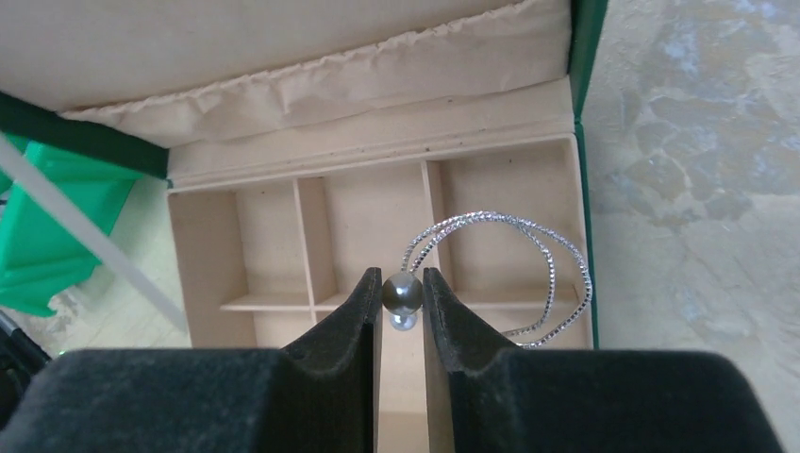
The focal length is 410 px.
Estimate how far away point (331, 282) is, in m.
0.27
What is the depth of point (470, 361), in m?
0.07
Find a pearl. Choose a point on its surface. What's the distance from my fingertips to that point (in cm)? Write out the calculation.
Where the fingertips would meet: at (403, 275), depth ≈ 15.0 cm
Pearl: at (401, 292), depth ≈ 13.0 cm
Ahead = object depth - fingertip depth = 13.0 - 15.0 = -2.0 cm
Right of the fingertips ≈ 0.0 cm
Down from the fingertips ≈ 0.3 cm
Distance = √(ahead² + right² + down²) = √((-2.0)² + 0.0² + 0.3²) = 2.0 cm
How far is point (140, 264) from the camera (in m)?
0.33
